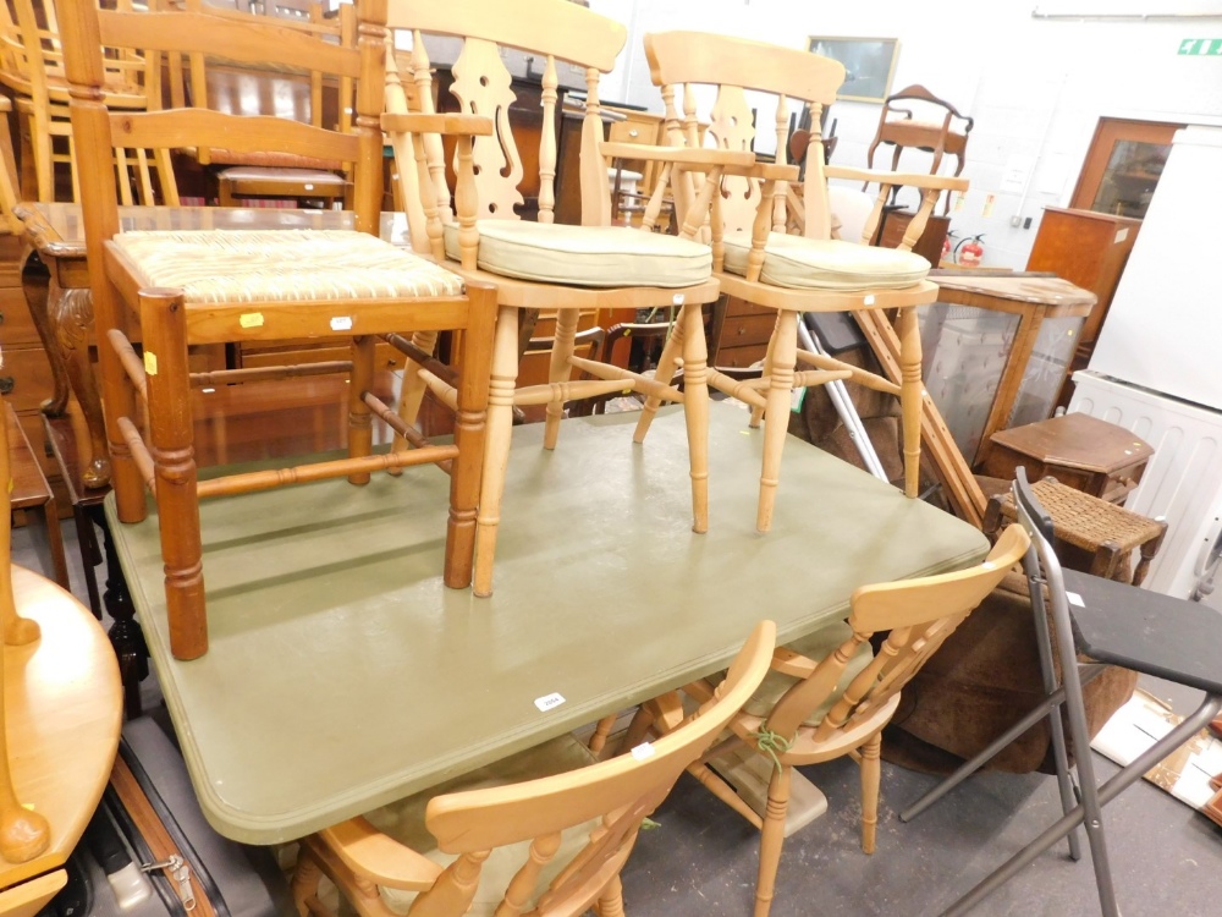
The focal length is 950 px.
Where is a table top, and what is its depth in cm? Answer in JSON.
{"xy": [552, 624], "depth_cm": 137.6}
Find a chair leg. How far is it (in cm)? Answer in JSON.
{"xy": [174, 471], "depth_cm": 108.9}
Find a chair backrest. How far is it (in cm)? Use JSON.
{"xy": [902, 643], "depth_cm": 132.1}
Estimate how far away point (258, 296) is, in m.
1.111
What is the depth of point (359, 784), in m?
1.066
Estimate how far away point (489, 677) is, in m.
1.251
